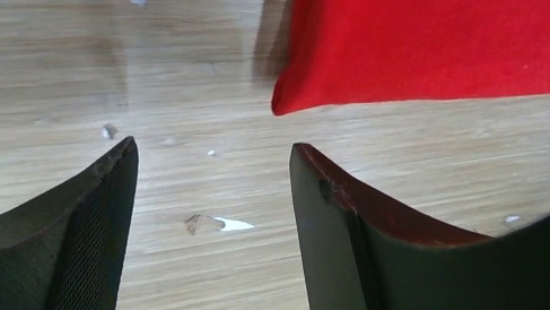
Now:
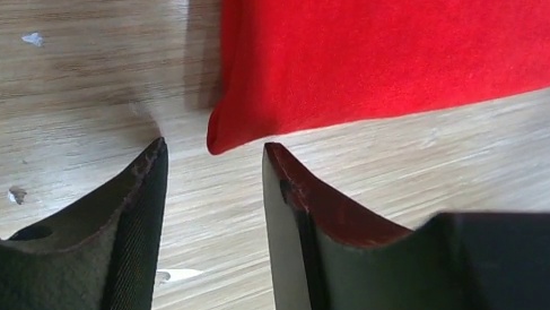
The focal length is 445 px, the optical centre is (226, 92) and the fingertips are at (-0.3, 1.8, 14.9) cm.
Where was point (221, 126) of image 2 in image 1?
[285, 92]
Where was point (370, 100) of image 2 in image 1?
[424, 81]
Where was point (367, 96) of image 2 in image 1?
[421, 77]
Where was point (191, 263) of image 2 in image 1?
[244, 216]
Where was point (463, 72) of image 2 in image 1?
[518, 63]
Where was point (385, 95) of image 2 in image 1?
[439, 78]
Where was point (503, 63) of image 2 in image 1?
out of view
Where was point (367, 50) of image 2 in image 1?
[425, 33]
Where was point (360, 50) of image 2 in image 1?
[418, 33]
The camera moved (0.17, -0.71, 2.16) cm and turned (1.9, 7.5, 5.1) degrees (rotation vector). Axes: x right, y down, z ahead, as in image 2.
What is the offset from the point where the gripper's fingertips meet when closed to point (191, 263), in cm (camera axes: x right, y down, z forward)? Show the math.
Match in image 1: (244, 216)
Lens distortion: small
With the camera's turn undone = (244, 216) rotated by (-1.9, -7.5, -5.1) degrees = (197, 233)
Disparity in y = 233 - 263 = -30 px
Pixels from centre = 233 - 92 = 141 px
Depth = (focal length · move down - pixels from centre · move ahead) / disparity = (445 · (-0.71) - 141 · 2.16) / (-30) = (-315.95 - 304.56) / (-30) = -620.51 / (-30) = 20.7 cm
Right of the camera = (x - centre x) · depth / focal length = (191 - 226) · 20.7 / 445 = -1.6 cm
Down from the camera = (y - centre y) · depth / focal length = (263 - 92) · 20.7 / 445 = 8.0 cm
Offset = (right, down, depth) - fingertips = (-1.6, 8.0, 20.7) - (-0.3, 1.8, 14.9) = (-1.3, 6.2, 5.8) cm
Is that point where the fingertips would close? no
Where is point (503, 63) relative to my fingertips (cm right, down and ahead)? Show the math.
Match in image 1: out of view, so can't triangulate
Depth ≈ 17.2 cm
Right of the camera = (x - centre x) · depth / focal length = (503 - 226) · 17.2 / 445 = 10.7 cm
Down from the camera = (y - centre y) · depth / focal length = (63 - 92) · 17.2 / 445 = -1.1 cm
Offset = (right, down, depth) - fingertips = (10.7, -1.1, 17.2) - (-0.3, 1.8, 14.9) = (11.0, -2.9, 2.3) cm
Is that point where the fingertips would close? no
